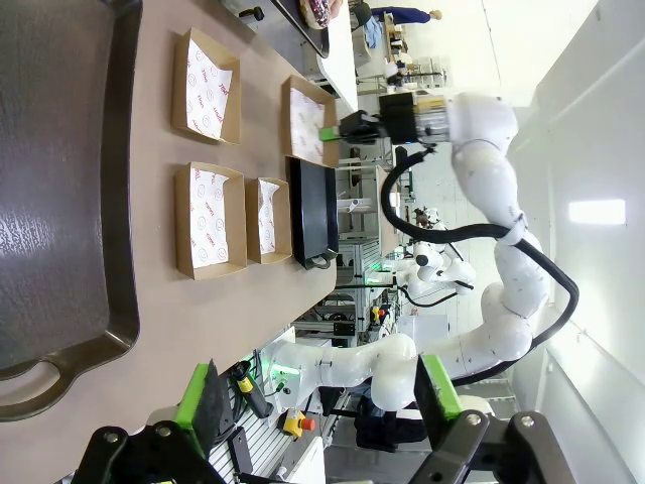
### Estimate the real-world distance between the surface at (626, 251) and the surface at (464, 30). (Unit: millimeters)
3602 mm.

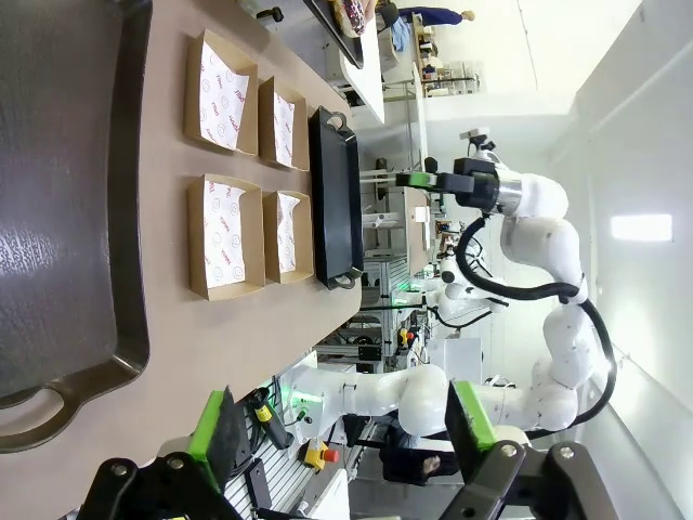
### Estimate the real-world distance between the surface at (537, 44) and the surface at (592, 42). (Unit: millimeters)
758 mm.

